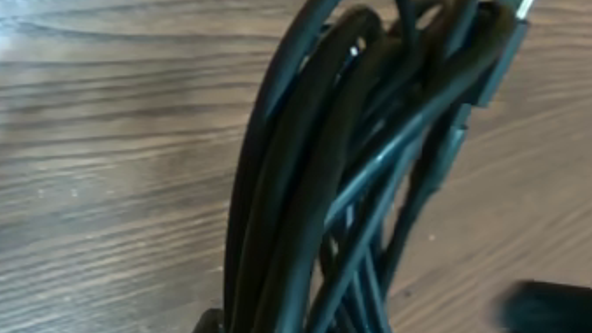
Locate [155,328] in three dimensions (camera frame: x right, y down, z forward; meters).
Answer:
(-0.063, 0.071, 0.251)

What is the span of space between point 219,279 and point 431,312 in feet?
0.549

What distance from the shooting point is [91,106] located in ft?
0.720

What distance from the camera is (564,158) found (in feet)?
1.502

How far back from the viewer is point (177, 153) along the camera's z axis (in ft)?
0.808

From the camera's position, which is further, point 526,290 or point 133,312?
point 133,312

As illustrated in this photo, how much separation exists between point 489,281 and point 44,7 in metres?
0.340

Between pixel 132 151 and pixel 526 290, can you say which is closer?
pixel 526 290

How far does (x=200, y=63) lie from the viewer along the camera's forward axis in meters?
0.247

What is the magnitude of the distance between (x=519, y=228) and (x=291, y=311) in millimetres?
392

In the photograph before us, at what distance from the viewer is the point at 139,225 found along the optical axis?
0.239 metres

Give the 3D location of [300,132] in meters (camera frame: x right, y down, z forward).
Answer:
(0.000, -0.005, 0.084)

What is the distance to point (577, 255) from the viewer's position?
49.1cm

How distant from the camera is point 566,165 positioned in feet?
1.512

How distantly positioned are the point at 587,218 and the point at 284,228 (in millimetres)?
484

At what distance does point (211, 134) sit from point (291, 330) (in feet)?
0.622

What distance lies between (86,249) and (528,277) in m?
0.343

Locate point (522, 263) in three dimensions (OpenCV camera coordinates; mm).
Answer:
(168, 72, 439)

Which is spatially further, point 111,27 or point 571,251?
point 571,251

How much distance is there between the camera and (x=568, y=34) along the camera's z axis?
0.439 m

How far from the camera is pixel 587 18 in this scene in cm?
45.5

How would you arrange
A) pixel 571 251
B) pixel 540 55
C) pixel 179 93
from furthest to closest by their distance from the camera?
pixel 571 251 > pixel 540 55 > pixel 179 93

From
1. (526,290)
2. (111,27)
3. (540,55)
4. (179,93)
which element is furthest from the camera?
(540,55)
